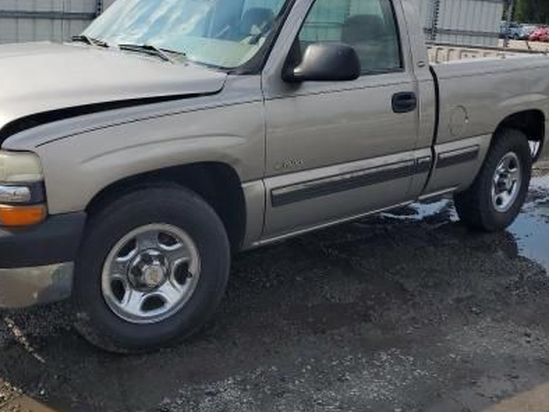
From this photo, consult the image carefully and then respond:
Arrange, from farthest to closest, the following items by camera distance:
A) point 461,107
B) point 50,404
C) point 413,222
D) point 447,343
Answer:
point 413,222 → point 461,107 → point 447,343 → point 50,404

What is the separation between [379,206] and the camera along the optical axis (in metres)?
4.77

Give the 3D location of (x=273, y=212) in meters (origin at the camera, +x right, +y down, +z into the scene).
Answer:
(0.00, 0.03, 4.03)

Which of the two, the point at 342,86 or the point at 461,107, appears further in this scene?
the point at 461,107

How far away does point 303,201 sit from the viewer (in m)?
4.17

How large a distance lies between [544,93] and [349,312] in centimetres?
276

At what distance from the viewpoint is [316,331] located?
412 cm

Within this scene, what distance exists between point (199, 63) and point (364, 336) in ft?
5.65

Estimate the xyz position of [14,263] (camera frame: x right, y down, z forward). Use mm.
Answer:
(-1081, 242, 3048)

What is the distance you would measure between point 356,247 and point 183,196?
2.24m

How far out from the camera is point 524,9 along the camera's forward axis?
238 feet

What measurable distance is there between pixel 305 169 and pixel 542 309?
1.79 meters

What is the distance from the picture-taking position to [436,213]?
657cm

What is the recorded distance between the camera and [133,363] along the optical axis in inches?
141

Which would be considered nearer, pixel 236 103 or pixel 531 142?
pixel 236 103

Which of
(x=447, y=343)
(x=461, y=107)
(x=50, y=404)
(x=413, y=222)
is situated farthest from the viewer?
(x=413, y=222)

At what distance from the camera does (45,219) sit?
10.1 ft

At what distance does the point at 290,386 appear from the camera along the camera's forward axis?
353 cm

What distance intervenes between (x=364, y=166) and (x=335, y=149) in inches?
12.3

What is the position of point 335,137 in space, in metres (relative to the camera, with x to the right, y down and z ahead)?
(0.34, -0.39, 4.20)

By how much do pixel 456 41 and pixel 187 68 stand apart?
16.9 m

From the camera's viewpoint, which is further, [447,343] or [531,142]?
[531,142]

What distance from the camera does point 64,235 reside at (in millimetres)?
3105
